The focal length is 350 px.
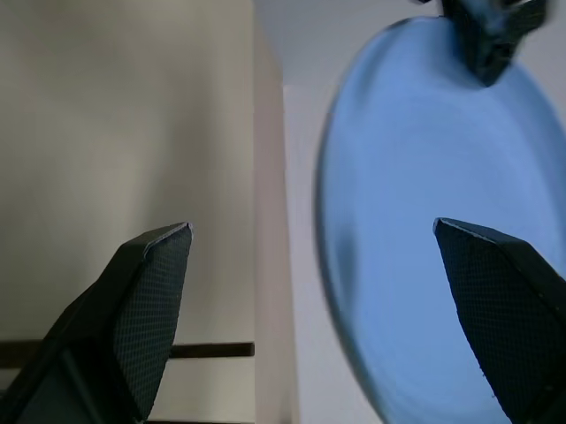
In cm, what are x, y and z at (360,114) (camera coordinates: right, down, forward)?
(3.2, -3.8, 13.6)

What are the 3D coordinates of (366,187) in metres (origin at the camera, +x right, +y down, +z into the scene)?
(0.033, -0.009, 0.131)

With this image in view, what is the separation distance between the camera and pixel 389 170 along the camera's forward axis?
142 millimetres

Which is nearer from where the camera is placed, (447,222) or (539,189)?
(447,222)

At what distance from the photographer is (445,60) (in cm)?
16.8

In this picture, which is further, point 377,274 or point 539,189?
point 539,189

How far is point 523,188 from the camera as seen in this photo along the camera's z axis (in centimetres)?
18.8

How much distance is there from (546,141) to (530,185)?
0.093 ft

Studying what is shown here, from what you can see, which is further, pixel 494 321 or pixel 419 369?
pixel 419 369

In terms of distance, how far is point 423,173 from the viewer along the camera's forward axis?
154 millimetres

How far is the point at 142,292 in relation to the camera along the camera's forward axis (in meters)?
0.07

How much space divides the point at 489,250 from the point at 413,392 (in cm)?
7.0

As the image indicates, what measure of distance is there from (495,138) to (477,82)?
35 mm

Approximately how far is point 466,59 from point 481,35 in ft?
0.05

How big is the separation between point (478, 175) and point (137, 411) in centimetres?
18.2

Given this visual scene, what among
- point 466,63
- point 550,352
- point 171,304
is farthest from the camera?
point 466,63

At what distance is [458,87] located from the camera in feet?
0.57

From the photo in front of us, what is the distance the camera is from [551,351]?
0.06 m

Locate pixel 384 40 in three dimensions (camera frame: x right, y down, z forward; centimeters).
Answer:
(4.5, -7.3, 14.7)

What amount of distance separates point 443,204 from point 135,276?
0.14 m

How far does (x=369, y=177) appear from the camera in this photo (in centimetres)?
13.3

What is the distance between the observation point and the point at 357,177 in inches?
5.04

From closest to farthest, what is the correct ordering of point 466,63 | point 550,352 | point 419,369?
point 550,352, point 419,369, point 466,63
